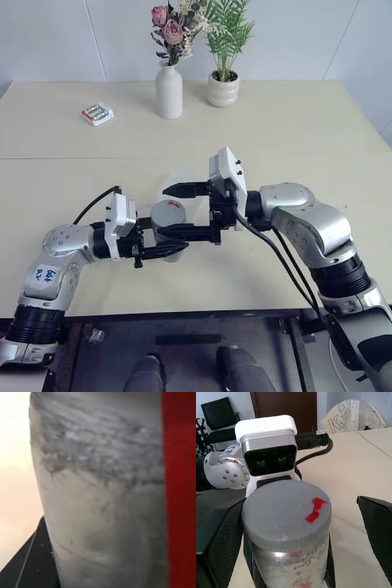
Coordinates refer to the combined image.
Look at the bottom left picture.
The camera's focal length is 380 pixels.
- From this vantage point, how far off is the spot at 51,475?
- Estimated at 5.7 cm.
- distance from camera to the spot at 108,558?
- Somewhere near 5.4 cm.
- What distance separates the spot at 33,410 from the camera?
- It's roughly 6.0 cm from the lens.
